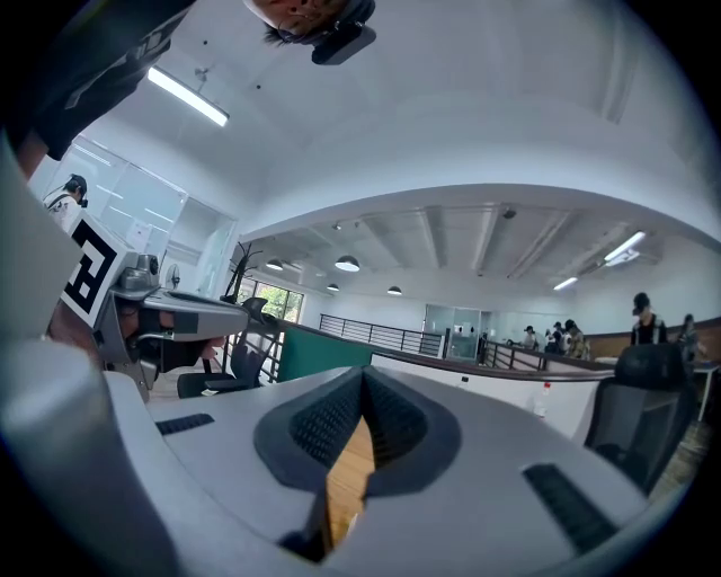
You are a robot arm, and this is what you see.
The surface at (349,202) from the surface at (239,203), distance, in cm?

About 259.5 cm, straight-line.

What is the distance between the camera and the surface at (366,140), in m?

1.608 m, roughly.

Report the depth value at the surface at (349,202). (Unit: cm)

I'd estimate 141.1 cm.

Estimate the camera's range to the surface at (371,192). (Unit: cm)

Depth: 132.5 cm.

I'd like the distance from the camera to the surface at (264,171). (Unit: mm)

About 2481 mm.

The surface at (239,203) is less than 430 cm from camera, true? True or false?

true

